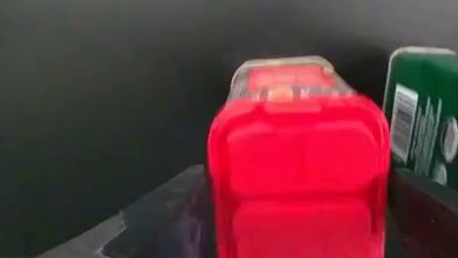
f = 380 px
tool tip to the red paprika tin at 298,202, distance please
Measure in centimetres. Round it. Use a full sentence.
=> Measured from the fingertips, the red paprika tin at 298,202 is 2 centimeters away.
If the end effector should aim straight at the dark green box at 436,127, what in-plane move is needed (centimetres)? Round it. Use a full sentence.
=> To aim the arm at the dark green box at 436,127, jog it 5 centimeters right and 1 centimeter up.
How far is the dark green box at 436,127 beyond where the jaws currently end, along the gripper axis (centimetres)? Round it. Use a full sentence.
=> The forward distance from the fingertips along the gripper's pointing direction to the dark green box at 436,127 is 2 centimeters.
